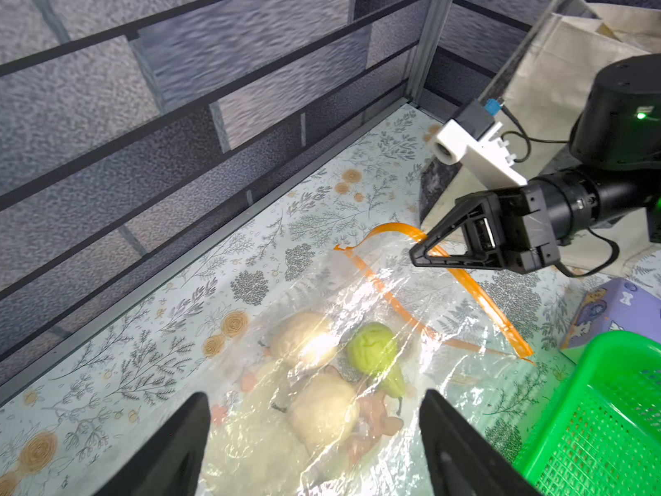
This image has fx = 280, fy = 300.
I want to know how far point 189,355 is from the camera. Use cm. roughly 38.7 centimeters
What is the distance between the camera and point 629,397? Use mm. roughly 393 millimeters
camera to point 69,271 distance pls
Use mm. roughly 346 millimeters
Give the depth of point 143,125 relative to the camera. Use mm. roughly 318 millimeters
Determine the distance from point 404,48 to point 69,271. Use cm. roughly 76.6 centimeters
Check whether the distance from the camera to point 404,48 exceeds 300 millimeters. yes
